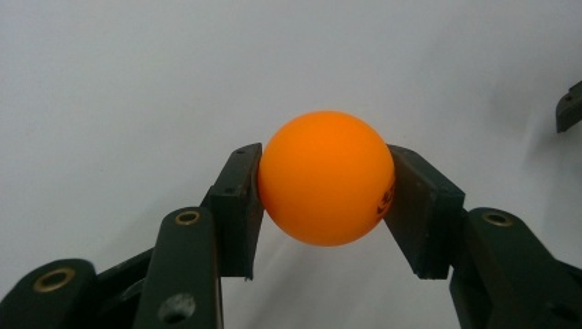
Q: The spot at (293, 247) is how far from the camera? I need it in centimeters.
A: 14.7 centimeters
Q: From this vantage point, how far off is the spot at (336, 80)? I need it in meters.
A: 0.209 meters
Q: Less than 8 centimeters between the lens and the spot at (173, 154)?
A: no
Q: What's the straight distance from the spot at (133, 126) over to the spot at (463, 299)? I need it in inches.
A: 7.1 inches
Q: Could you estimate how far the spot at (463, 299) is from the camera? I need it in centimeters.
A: 7.0 centimeters
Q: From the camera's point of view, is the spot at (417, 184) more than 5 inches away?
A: no
